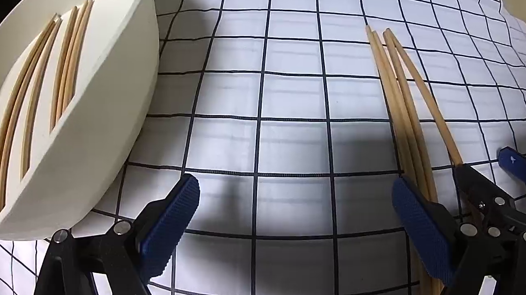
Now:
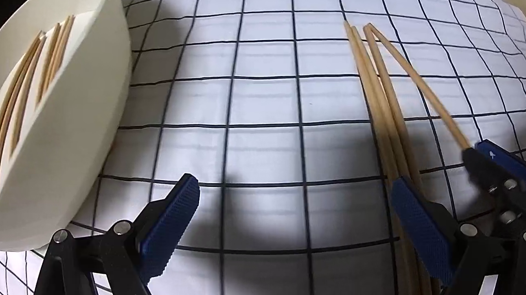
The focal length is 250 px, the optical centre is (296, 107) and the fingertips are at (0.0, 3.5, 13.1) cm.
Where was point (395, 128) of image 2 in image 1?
[411, 128]
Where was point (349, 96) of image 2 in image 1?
[370, 96]
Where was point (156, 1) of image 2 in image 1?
out of view
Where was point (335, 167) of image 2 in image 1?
[357, 161]
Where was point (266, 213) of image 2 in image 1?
[294, 201]
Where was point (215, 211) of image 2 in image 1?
[246, 199]
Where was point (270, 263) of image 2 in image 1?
[298, 247]
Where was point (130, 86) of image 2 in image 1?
[158, 74]
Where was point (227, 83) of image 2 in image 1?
[258, 78]
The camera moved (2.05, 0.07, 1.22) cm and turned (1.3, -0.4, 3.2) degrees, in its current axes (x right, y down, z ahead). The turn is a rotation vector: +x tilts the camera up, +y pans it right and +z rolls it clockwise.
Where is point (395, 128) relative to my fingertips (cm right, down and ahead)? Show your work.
In image 1: (411, 128)
Lens distortion: too large to triangulate
Depth by eye ≈ 15.6 cm
Right of the camera ≈ 6.5 cm
Down from the camera ≈ 1.4 cm
Offset = (right, down, depth) − fingertips = (6.5, 1.4, 15.6) − (0.0, 3.5, 13.1) = (6.5, -2.1, 2.5) cm
Is that point where the fingertips would close? no
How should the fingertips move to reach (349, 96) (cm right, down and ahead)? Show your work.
In image 1: (370, 96)
Lens distortion: too large to triangulate
Depth by eye ≈ 17.2 cm
Right of the camera = (x − centre x) × depth / focal length = (349 − 296) × 17.2 / 250 = 3.6 cm
Down from the camera = (y − centre y) × depth / focal length = (96 − 107) × 17.2 / 250 = -0.8 cm
Offset = (right, down, depth) − fingertips = (3.6, -0.8, 17.2) − (0.0, 3.5, 13.1) = (3.6, -4.3, 4.1) cm
Is that point where the fingertips would close? no
